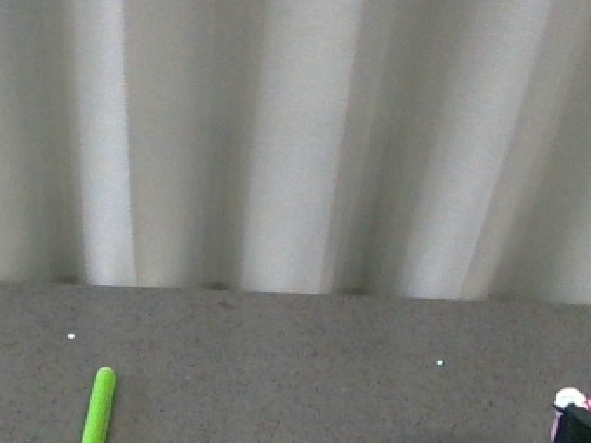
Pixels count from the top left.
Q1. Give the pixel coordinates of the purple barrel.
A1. purple barrel not visible

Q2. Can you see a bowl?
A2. no

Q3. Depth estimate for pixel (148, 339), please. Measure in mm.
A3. 572

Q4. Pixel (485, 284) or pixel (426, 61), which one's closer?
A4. pixel (426, 61)

